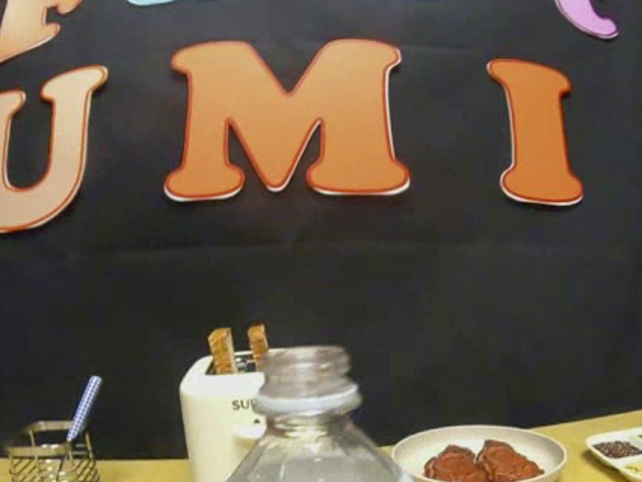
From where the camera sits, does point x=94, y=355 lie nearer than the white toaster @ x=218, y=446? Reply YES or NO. NO
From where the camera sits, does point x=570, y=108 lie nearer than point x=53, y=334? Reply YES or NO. NO
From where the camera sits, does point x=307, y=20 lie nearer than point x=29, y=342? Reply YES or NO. NO
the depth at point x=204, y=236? 628 mm, roughly.
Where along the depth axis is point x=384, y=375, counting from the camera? Point x=384, y=375 sits about 613 mm away.
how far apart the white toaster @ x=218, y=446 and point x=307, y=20 I'd say 700 mm.
